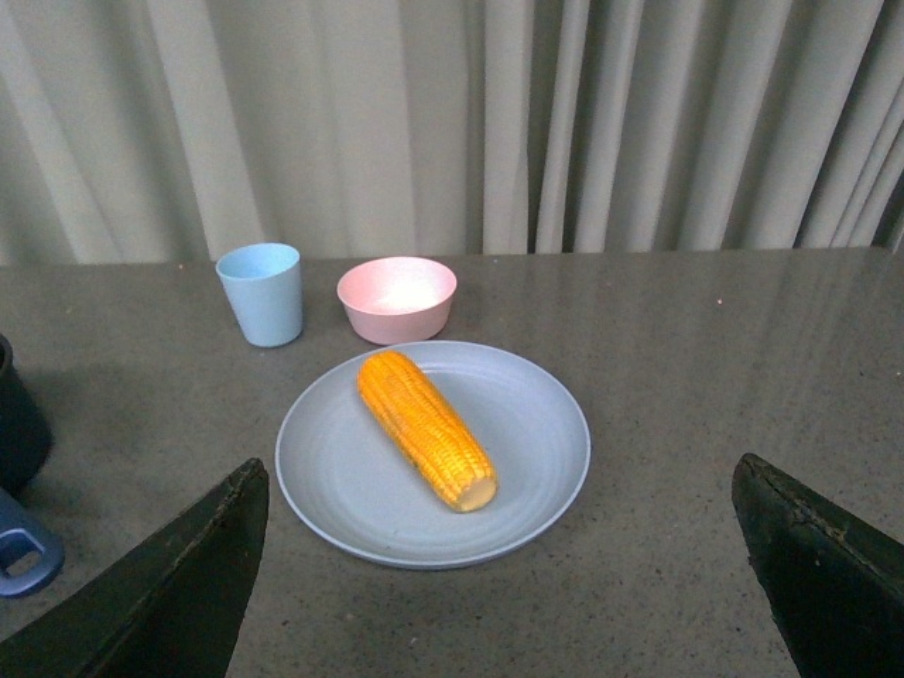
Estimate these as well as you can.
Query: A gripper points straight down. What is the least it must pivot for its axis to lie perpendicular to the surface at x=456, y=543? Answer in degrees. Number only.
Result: 4
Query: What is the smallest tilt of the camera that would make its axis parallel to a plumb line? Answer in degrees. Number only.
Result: 57
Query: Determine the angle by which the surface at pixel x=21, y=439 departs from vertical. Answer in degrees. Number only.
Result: 0
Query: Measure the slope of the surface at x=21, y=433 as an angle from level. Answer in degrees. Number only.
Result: 90
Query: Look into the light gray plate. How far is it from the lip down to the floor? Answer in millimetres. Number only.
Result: 23
